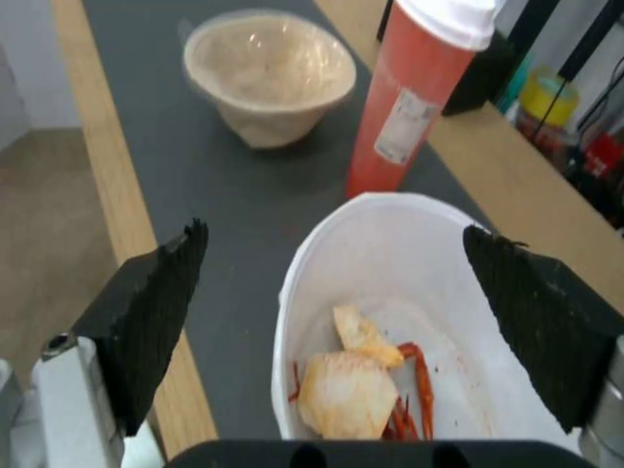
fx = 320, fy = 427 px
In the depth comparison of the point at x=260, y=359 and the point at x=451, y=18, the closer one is the point at x=451, y=18.
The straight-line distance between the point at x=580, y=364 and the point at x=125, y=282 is 12 cm.
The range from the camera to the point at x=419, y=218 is 27 cm.
